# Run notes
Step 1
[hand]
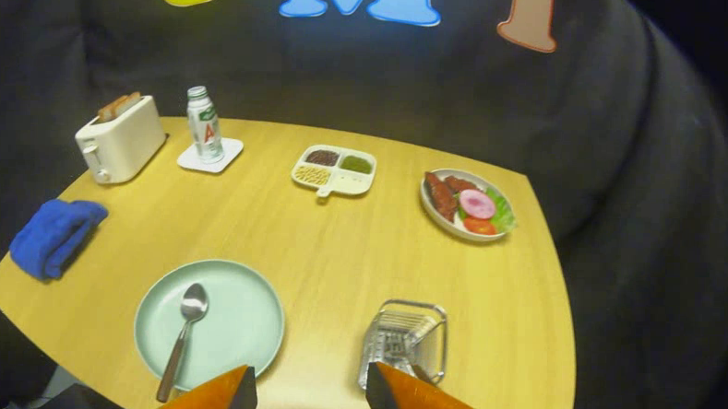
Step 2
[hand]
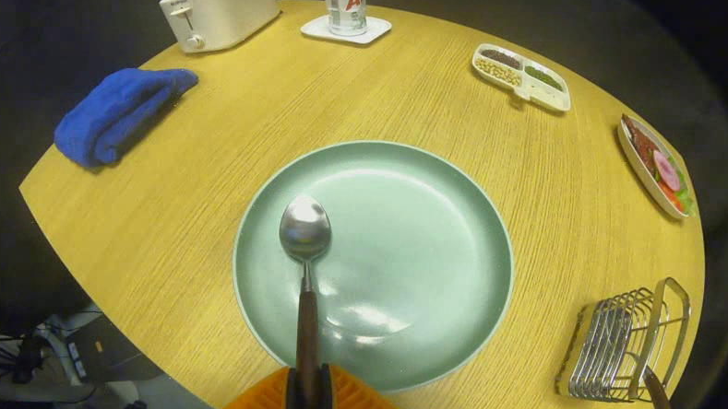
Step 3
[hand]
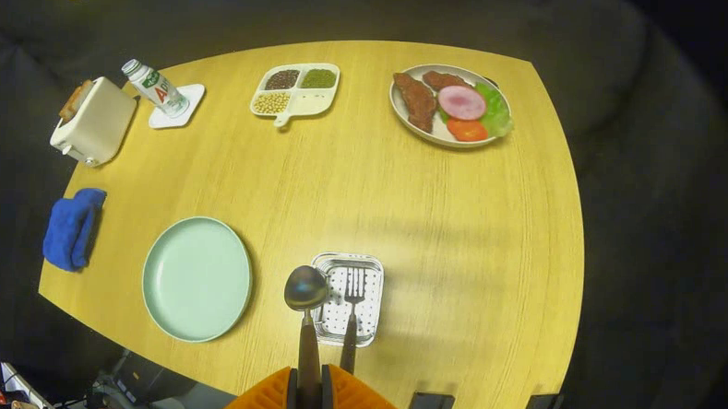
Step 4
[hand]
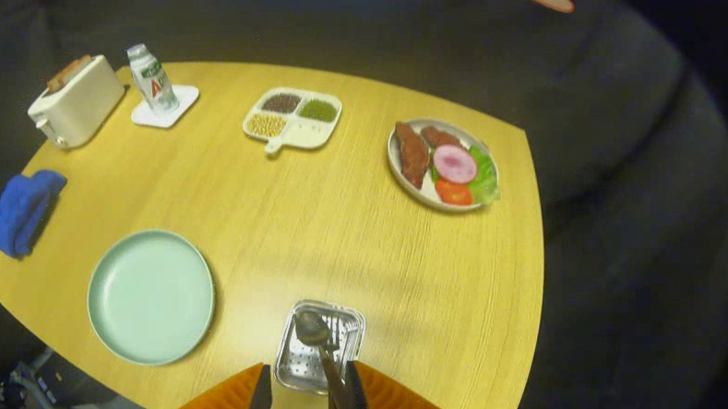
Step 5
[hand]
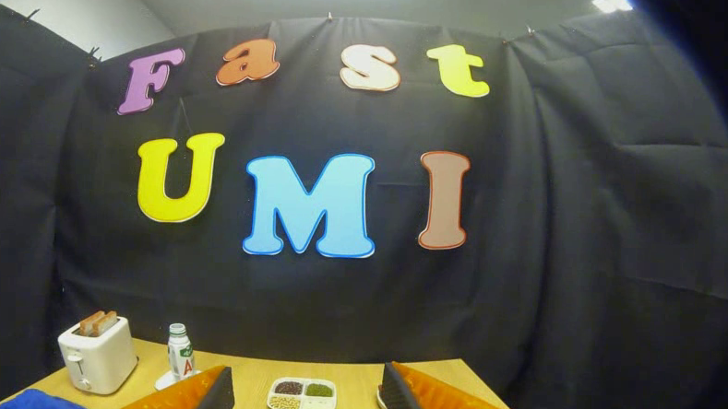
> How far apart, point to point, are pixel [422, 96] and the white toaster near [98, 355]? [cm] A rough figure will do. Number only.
119
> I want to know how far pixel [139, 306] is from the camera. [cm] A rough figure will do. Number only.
73
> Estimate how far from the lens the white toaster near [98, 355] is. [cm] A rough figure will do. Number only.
37
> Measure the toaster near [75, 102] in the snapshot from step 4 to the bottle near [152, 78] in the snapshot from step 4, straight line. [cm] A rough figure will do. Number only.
20
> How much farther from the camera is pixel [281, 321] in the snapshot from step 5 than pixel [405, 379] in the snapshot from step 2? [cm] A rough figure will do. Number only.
60
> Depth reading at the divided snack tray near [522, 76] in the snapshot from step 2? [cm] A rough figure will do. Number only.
38
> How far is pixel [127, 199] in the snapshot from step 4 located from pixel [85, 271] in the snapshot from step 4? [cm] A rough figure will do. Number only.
16
